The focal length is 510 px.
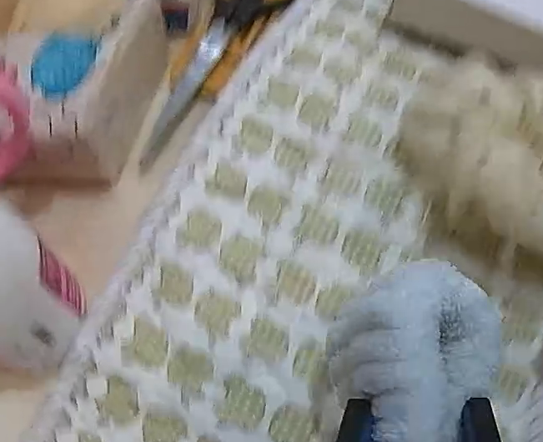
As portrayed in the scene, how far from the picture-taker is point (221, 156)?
0.23m

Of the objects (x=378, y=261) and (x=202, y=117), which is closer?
(x=378, y=261)

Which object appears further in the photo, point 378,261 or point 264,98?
point 264,98

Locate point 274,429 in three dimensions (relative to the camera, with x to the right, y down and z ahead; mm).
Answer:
(-2, 73, 173)

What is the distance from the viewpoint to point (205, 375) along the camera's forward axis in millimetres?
184

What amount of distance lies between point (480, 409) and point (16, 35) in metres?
0.24

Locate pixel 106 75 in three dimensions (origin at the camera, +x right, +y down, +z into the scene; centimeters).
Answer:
(-7.3, -6.1, 20.6)

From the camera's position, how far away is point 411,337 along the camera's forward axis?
0.11 meters

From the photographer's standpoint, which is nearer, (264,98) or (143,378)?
(143,378)

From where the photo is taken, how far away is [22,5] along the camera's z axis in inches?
8.20

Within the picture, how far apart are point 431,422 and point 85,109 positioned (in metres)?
0.17

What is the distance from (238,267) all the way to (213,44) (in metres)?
0.13

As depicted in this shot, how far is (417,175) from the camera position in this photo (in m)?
0.22

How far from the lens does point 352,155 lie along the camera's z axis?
0.744 feet

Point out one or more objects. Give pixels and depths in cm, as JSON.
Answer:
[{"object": "tissue box", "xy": [87, 99], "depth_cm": 20.2}, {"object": "pale blue fluffy scrunchie", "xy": [421, 324], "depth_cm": 11.1}]

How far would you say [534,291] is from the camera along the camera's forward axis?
0.19 metres

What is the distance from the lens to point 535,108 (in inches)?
7.94

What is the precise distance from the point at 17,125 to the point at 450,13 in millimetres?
207
